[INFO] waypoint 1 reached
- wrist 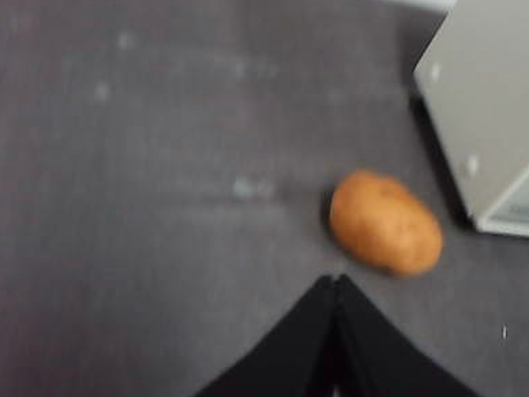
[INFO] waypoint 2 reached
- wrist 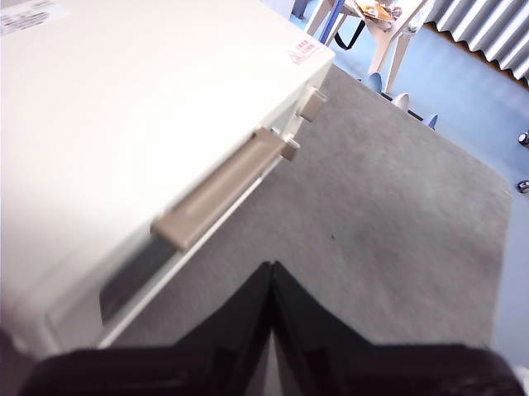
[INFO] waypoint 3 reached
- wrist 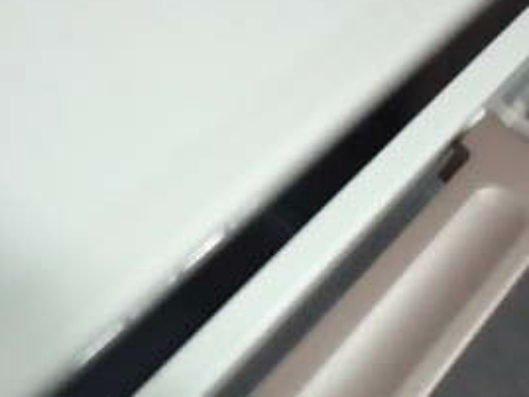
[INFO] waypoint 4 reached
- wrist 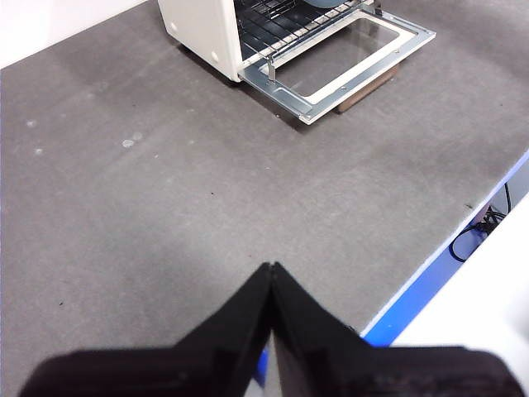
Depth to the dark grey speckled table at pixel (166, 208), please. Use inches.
19.6
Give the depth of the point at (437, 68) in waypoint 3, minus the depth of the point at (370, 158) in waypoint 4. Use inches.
-13.0
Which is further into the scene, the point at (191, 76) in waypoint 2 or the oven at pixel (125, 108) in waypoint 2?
point at (191, 76) in waypoint 2
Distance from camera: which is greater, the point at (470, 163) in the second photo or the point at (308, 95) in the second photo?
point at (470, 163) in the second photo
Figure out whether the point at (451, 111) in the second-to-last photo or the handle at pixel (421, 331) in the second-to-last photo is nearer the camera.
handle at pixel (421, 331) in the second-to-last photo
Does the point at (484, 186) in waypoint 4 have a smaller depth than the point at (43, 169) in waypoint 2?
no
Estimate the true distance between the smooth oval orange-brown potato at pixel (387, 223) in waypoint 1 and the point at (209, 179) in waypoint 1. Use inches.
5.5
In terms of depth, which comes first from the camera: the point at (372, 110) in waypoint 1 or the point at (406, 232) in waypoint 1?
point at (406, 232) in waypoint 1
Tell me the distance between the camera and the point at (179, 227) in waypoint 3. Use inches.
5.9
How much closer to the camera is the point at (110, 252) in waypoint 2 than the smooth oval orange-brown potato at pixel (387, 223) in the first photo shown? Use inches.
8.9
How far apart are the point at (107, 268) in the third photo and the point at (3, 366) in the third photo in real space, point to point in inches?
0.9
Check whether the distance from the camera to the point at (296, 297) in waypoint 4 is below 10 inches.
yes
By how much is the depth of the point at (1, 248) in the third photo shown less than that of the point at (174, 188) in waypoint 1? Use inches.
13.1
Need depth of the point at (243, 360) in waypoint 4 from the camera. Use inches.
3.1
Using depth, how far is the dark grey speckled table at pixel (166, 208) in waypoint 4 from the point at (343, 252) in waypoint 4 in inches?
9.3
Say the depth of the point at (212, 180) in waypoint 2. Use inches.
11.0
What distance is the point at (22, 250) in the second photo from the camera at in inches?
7.9
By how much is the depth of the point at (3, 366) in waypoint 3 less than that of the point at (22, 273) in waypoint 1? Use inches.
10.3
